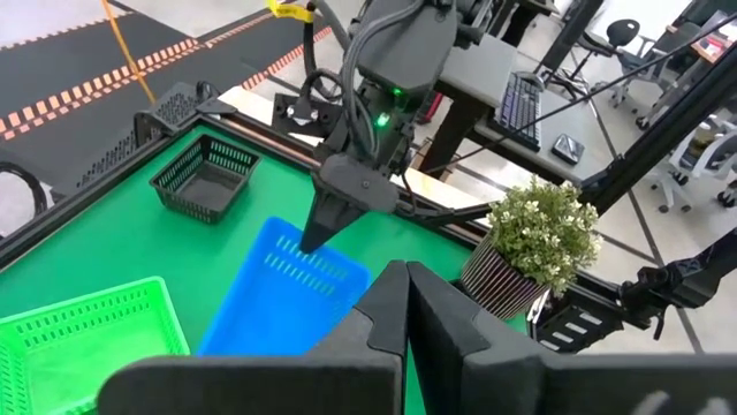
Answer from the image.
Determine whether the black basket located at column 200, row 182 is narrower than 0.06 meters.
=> Nope
